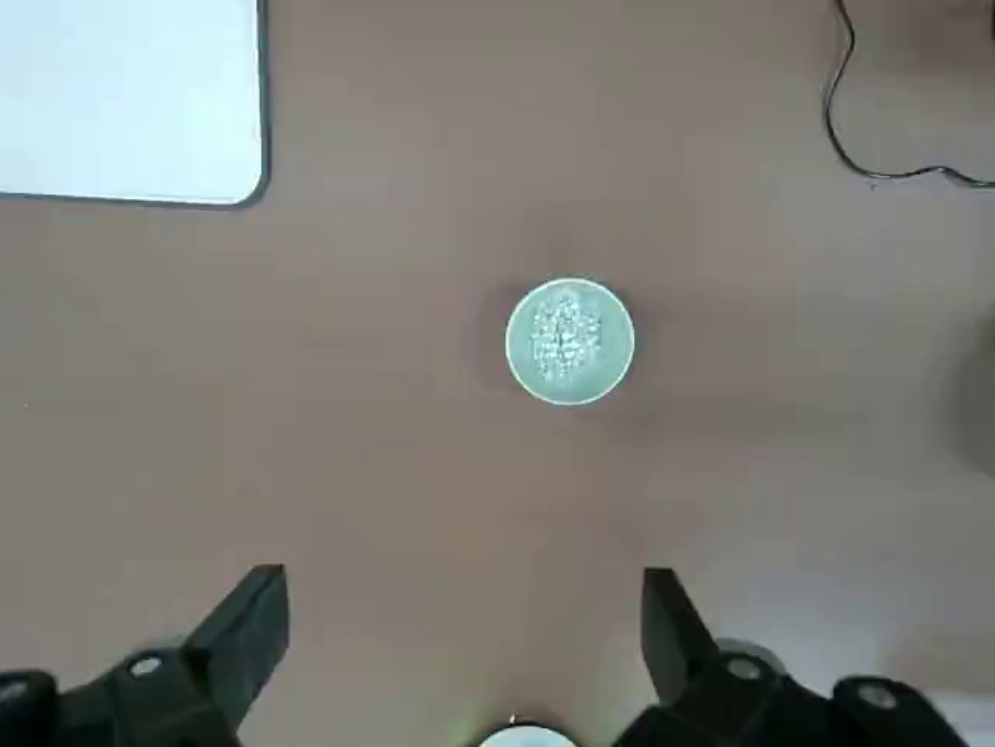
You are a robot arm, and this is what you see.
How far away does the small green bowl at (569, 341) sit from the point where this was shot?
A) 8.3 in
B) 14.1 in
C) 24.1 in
C) 24.1 in
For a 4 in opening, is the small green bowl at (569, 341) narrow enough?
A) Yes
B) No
B) No
